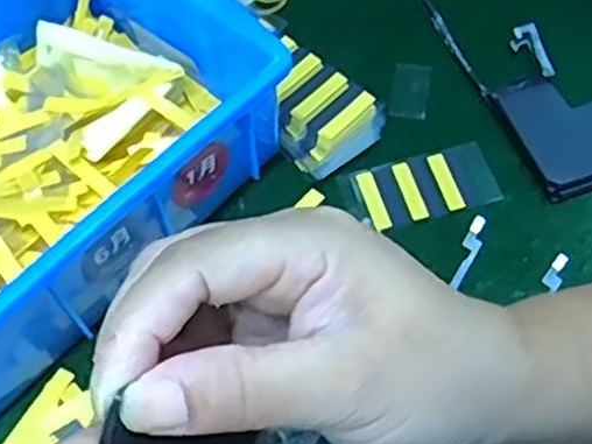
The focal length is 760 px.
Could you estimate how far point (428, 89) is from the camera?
1.188ft

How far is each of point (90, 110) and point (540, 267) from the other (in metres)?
0.200

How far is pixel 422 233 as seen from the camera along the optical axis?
1.062 ft

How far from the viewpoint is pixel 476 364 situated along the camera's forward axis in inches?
7.78

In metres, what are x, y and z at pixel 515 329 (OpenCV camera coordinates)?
(0.064, 0.031, 0.216)

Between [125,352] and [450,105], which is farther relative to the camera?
[450,105]

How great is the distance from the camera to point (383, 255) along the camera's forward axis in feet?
0.674

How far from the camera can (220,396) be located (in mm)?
183

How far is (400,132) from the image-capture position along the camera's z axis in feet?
1.157

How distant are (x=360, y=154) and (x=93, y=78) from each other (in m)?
0.119

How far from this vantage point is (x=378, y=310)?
194 millimetres

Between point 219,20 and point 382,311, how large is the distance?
0.521 feet

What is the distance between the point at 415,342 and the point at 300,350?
0.029 meters

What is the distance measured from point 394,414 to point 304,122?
0.180 m

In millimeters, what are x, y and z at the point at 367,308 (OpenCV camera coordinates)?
(19, 22, 195)

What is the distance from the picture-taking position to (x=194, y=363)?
0.187 meters

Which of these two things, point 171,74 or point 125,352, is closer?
point 125,352

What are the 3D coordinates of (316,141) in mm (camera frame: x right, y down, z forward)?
(11, -35, 341)

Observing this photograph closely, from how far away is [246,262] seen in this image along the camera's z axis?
0.194m

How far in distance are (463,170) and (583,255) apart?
64mm
